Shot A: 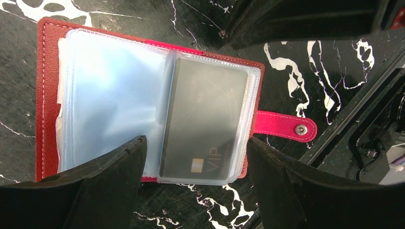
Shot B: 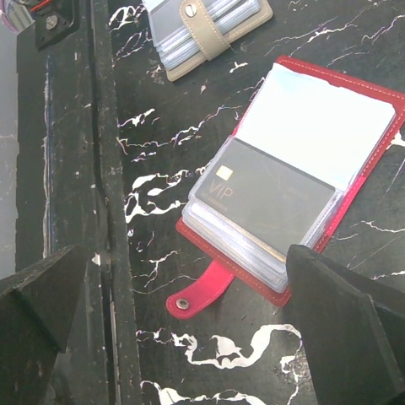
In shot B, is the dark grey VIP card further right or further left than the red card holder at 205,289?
Right.
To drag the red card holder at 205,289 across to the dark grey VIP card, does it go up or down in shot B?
Up.
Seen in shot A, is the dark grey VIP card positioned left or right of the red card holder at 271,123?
Left.
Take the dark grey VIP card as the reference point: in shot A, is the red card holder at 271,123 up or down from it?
Down.
